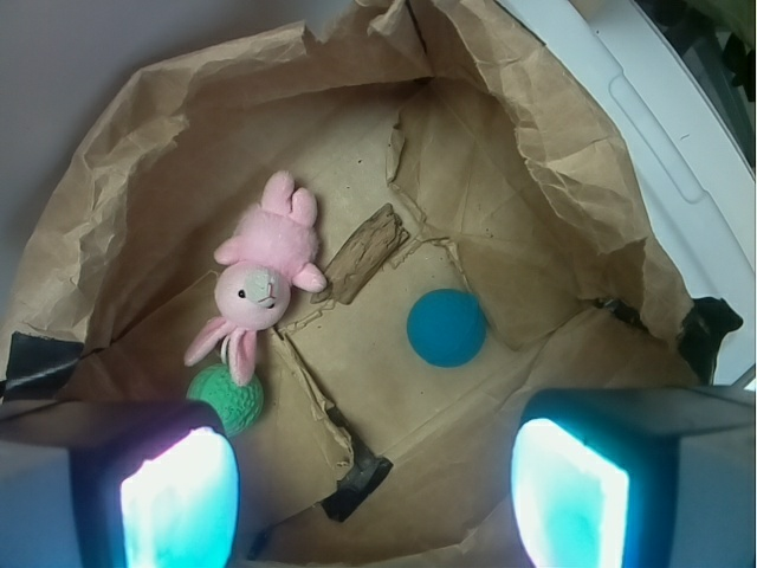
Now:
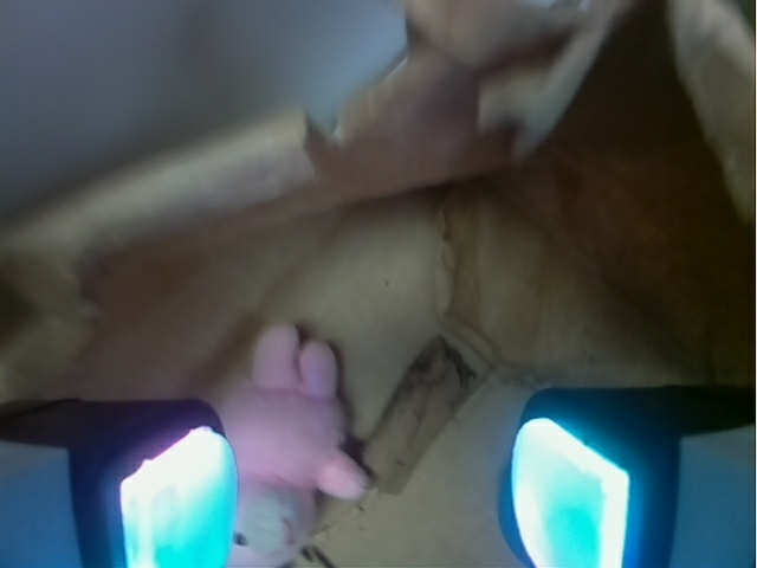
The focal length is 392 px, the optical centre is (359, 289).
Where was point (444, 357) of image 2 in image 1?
[387, 214]
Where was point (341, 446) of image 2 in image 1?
[312, 261]
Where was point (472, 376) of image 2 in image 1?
[406, 233]
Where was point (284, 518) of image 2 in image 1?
[270, 282]
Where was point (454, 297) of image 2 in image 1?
[399, 172]
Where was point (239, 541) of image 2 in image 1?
[240, 294]
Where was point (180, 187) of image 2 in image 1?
[245, 49]
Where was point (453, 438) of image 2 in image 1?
[388, 275]
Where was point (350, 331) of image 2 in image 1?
[330, 192]
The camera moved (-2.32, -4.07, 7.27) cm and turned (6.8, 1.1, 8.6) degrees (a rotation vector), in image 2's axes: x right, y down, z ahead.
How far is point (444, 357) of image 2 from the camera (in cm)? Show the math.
Match in image 1: (387, 214)
Lens distortion: small
Corrected for the turn = (387, 214) rotated by (-6.8, -1.1, -8.6) degrees = (371, 259)
Shift in y = 259 − 357 = -98 px
Pixels from centre = 259 − 289 = -30 px
Depth = (focal length × move down − pixels from centre × move ahead) ÷ shift = (392 × (-4.07) − (-30) × 7.27) ÷ (-98) = (-1595.44 − (-218.1)) ÷ (-98) = -1377.34 ÷ (-98) = 14.1 cm
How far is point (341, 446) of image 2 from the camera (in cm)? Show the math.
Match in image 1: (312, 261)
Lens distortion: small
Corrected for the turn = (312, 261) rotated by (-6.8, -1.1, -8.6) degrees = (304, 315)
Shift in y = 315 − 446 = -131 px
Pixels from centre = 315 − 289 = 26 px
Depth = (focal length × move down − pixels from centre × move ahead) ÷ shift = (392 × (-4.07) − 26 × 7.27) ÷ (-131) = (-1595.44 − 189.02) ÷ (-131) = -1784.46 ÷ (-131) = 13.6 cm
